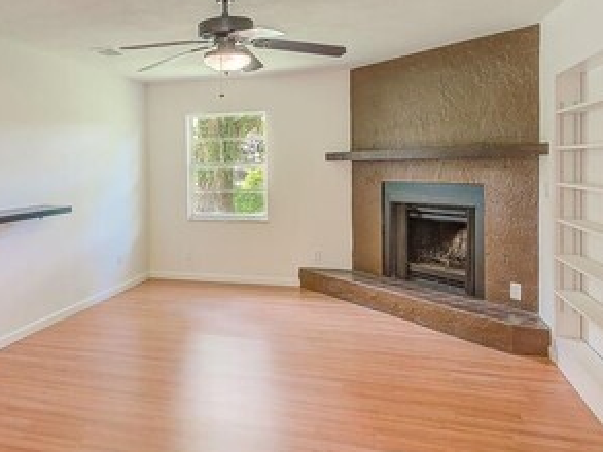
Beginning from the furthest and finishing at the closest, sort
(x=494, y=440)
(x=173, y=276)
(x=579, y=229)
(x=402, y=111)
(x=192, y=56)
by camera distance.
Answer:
1. (x=173, y=276)
2. (x=402, y=111)
3. (x=192, y=56)
4. (x=579, y=229)
5. (x=494, y=440)

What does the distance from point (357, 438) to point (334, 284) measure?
3.07 meters

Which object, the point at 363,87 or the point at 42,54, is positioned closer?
the point at 42,54

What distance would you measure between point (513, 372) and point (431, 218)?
187 cm

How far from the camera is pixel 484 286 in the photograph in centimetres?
526

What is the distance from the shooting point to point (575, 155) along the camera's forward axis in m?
4.14

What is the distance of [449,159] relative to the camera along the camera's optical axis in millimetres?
5309

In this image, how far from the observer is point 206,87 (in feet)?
21.5

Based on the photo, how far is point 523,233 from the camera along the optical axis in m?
4.91

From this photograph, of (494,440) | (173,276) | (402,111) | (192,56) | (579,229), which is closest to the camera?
(494,440)

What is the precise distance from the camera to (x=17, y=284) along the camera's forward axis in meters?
4.35

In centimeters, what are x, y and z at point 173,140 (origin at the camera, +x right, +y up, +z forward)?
(-153, 102, 673)

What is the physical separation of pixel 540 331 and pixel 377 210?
2.03m

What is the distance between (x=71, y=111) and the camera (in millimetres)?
4996

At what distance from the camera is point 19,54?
420 centimetres

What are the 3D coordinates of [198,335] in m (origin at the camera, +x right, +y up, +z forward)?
(-0.85, -0.88, 4.74)

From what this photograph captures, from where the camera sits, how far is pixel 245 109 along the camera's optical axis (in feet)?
21.6

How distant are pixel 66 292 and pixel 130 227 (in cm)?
146

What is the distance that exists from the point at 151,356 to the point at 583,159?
312 cm

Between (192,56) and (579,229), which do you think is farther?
(192,56)

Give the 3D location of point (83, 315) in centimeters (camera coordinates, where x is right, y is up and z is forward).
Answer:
(-201, -83, 518)

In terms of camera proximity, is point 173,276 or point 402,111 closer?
point 402,111

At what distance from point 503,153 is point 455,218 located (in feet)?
3.16
